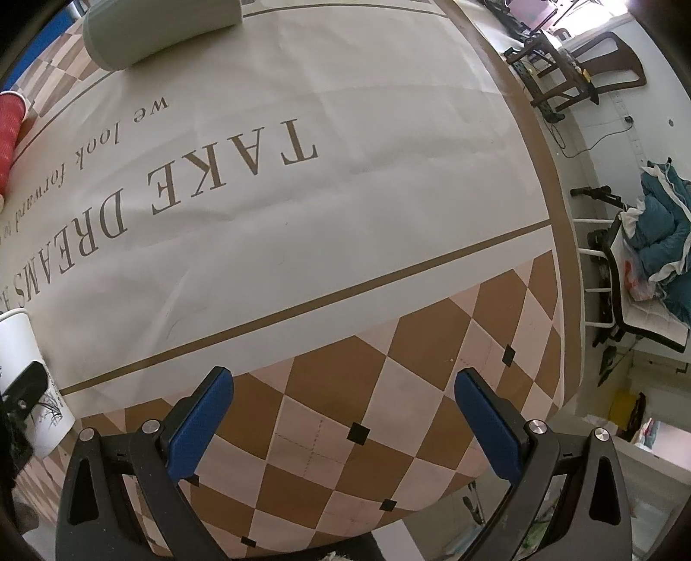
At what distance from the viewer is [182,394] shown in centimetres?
12.5

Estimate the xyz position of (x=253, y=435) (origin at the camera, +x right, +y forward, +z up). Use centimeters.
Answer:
(-5.3, 13.5, -8.4)

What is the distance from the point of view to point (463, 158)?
0.147 meters

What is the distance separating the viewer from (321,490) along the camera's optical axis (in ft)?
0.482

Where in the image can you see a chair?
(640, 313)

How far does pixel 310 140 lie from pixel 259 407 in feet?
0.493

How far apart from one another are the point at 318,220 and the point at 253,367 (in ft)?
0.276

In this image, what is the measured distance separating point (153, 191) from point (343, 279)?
0.120 metres

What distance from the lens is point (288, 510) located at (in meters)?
0.144

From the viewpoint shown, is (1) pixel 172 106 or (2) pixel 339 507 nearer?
(1) pixel 172 106

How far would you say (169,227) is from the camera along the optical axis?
0.385 feet

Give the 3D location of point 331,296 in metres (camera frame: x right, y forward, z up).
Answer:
(-0.006, 0.138, -0.001)

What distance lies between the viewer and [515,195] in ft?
0.520

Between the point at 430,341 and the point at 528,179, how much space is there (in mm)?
155

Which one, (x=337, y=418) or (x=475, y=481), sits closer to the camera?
(x=337, y=418)

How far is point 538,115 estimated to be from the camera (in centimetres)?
16.3

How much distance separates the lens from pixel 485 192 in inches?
6.00

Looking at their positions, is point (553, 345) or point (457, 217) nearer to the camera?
point (457, 217)
